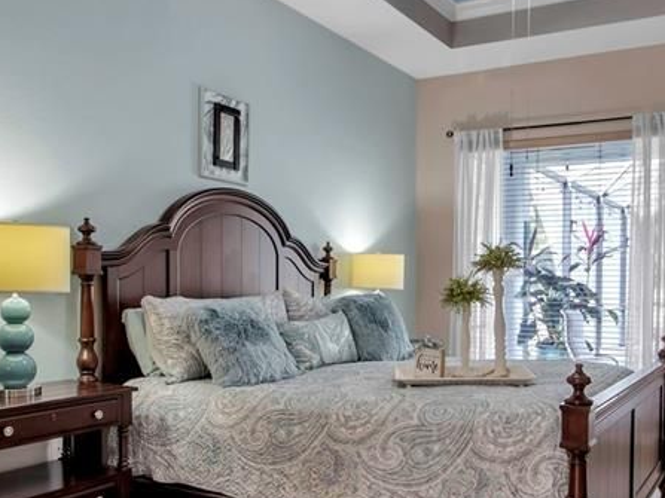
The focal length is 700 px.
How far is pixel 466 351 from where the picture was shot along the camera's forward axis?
9.89 feet

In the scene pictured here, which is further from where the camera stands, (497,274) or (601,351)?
(601,351)

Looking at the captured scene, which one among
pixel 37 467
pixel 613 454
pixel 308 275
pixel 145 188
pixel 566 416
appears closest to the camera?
pixel 566 416

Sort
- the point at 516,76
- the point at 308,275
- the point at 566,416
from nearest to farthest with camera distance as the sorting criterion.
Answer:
1. the point at 566,416
2. the point at 308,275
3. the point at 516,76

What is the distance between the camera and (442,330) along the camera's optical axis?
5913 mm

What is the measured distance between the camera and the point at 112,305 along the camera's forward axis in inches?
136

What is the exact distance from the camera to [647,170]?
496cm

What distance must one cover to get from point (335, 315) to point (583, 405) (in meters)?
2.03

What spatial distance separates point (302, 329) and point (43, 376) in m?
1.21

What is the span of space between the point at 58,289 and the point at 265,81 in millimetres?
2136

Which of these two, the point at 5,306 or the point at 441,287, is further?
the point at 441,287

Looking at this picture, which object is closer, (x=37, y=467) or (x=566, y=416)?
(x=566, y=416)

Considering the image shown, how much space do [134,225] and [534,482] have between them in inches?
95.0

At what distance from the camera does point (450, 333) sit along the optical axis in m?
5.80

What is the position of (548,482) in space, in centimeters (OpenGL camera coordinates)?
(69, -74, -210)

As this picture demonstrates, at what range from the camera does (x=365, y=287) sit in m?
5.16

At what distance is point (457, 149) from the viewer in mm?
5875

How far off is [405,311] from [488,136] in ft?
5.32

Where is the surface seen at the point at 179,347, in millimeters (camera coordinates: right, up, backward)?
(-677, -457, -3253)

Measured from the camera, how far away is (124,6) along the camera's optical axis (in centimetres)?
366

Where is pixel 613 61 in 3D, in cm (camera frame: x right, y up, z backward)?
(215, 141, -523)

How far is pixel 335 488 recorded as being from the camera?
2557 millimetres

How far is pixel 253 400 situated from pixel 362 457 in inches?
21.8
